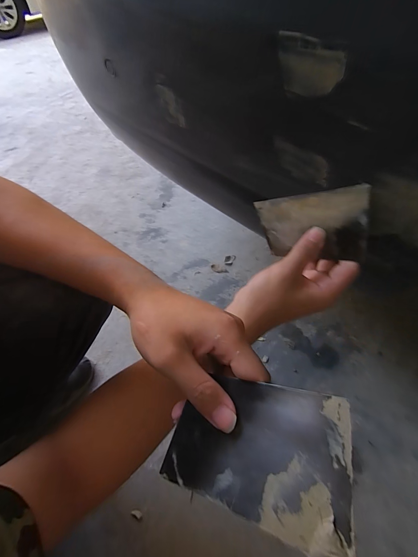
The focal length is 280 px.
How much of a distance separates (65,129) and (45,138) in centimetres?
10.7

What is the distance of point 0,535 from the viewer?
20.5cm

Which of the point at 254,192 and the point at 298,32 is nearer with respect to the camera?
the point at 298,32

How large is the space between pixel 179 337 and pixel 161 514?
441 millimetres

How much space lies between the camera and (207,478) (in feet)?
0.653

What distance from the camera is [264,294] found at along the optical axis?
0.287m

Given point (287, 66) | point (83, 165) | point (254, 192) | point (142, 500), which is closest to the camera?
point (287, 66)

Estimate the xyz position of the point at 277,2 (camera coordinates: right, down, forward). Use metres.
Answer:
(0.047, -0.191, 0.174)

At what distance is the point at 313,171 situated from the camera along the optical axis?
0.819 ft

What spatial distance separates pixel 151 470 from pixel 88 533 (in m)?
0.117

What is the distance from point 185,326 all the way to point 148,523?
0.450m

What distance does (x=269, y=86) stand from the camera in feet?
0.696

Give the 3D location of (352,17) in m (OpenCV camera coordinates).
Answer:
(0.088, -0.161, 0.158)

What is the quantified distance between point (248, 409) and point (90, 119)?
5.280 ft

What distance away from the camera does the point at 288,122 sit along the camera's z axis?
0.733 ft

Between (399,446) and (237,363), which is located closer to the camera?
(237,363)

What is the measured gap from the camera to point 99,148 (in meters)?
1.199

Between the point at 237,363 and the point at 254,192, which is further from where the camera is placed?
the point at 254,192

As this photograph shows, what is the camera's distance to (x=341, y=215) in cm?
26.2

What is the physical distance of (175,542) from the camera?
0.465 metres

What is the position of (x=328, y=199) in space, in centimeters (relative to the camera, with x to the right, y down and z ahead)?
(11.4, -7.7, 26.1)

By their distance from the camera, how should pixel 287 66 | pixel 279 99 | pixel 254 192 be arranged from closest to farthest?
pixel 287 66
pixel 279 99
pixel 254 192

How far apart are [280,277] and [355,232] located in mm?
81
